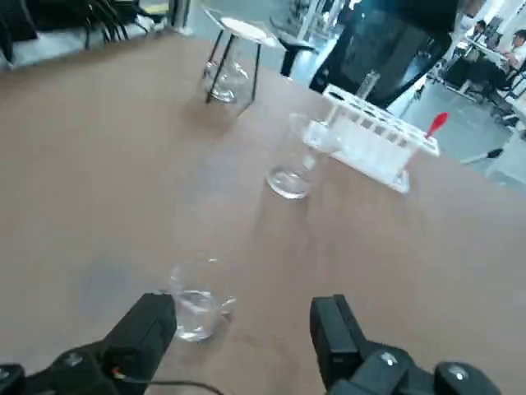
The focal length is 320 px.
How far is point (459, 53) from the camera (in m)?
5.393
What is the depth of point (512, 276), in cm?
51.9
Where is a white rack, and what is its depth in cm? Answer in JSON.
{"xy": [379, 143], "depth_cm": 57.5}
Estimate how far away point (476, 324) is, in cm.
40.4
